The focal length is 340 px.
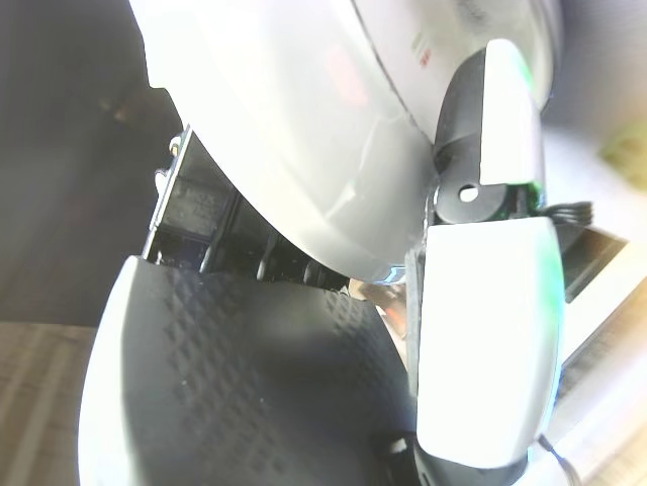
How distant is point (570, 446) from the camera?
395 mm

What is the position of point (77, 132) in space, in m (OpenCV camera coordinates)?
(-0.565, -0.299, 0.723)

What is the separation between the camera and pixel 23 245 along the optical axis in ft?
2.621

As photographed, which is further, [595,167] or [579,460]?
[579,460]

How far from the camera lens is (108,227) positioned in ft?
2.931

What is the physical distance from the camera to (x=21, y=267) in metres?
0.829

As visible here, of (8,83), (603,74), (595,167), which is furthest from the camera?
(8,83)

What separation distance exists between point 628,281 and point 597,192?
0.299 meters

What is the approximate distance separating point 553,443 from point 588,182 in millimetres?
333

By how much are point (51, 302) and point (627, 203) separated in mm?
1241

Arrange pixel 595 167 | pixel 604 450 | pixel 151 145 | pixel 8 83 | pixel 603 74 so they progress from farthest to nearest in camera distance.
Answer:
pixel 151 145
pixel 8 83
pixel 604 450
pixel 595 167
pixel 603 74

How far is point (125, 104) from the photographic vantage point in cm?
74.5

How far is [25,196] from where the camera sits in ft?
2.421

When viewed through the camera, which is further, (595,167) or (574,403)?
(574,403)

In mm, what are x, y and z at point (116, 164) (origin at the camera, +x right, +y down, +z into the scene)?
(-531, -253, 812)

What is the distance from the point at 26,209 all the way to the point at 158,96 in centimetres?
40.1

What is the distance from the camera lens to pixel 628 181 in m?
0.219

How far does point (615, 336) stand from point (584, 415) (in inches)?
4.34

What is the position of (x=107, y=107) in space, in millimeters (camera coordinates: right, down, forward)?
(-500, -355, 728)

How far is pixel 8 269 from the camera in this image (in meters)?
0.813

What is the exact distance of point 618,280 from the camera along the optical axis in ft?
1.559

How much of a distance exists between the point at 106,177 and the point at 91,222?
5.26 inches

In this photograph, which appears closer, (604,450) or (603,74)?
(603,74)
